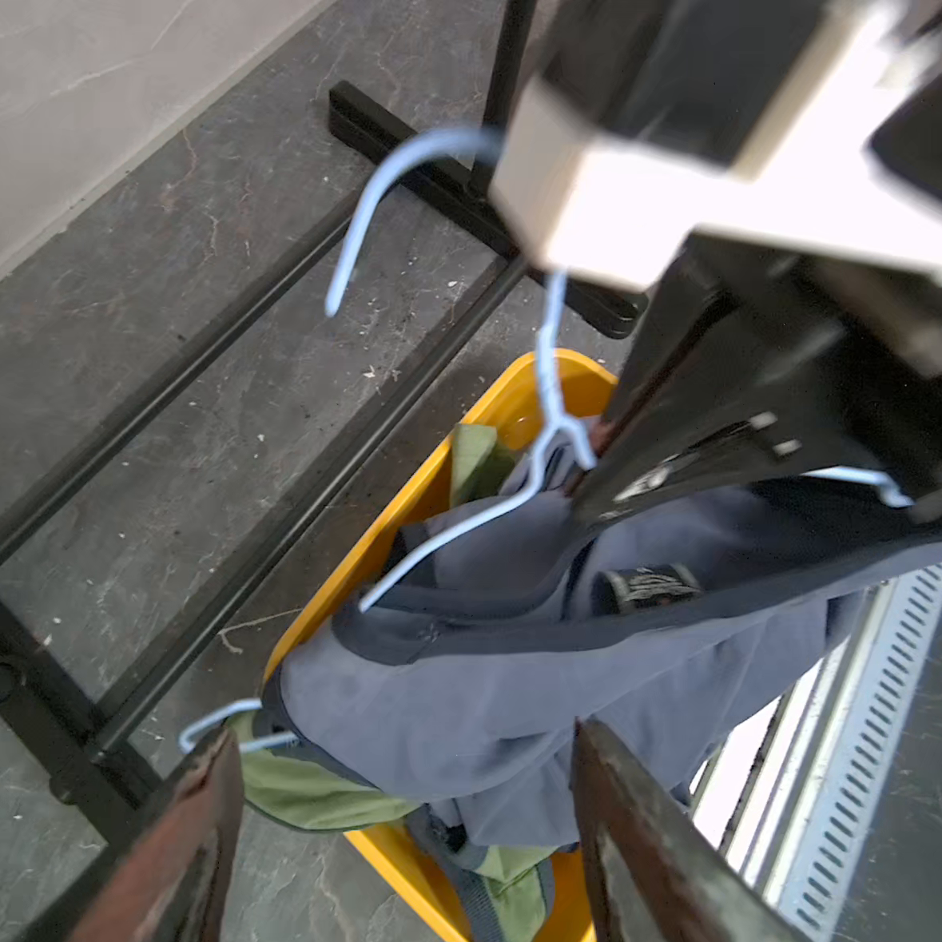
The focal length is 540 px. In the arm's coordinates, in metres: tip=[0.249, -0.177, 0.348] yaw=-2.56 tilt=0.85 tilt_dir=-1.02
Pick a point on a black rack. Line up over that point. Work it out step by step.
Black rack: pixel (4, 673)
Spot straight below the gripper: (393, 721)
Gap right in the image ≈ -0.260 m
Gap up in the image ≈ 0.020 m
Image right, in the arm's axes = (cos(yaw), sin(yaw)) = (cos(-2.56), sin(-2.56)) = (-0.836, -0.549)
Image up, in the arm's axes = (-sin(yaw), cos(yaw)) = (0.549, -0.836)
Move = gap right * image right + gap up * image up = -0.260 * (-0.836, -0.549) + 0.020 * (0.549, -0.836) = (0.228, 0.126) m
New position = tip + move = (0.249, -0.177) + (0.228, 0.126) = (0.477, -0.051) m
Distance to move = sqrt(0.228^2 + 0.126^2) = 0.260 m
Lined up before the move (within 0.02 m)? 0.260 >= 0.02, so no
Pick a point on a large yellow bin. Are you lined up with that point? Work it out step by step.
Large yellow bin: pixel (505, 407)
Spot straight below the gripper: (393, 721)
Gap right in the image ≈ 0.096 m
Gap up in the image ≈ 0.221 m
Image right, in the arm's axes = (cos(yaw), sin(yaw)) = (cos(-2.56), sin(-2.56)) = (-0.836, -0.549)
Image up, in the arm's axes = (-sin(yaw), cos(yaw)) = (0.549, -0.836)
Move = gap right * image right + gap up * image up = 0.096 * (-0.836, -0.549) + 0.221 * (0.549, -0.836) = (0.041, -0.237) m
New position = tip + move = (0.249, -0.177) + (0.041, -0.237) = (0.290, -0.414) m
Distance to move = sqrt(0.041^2 + (-0.237)^2) = 0.241 m
Lined up (within 0.02 m)? 0.241 >= 0.02, so no
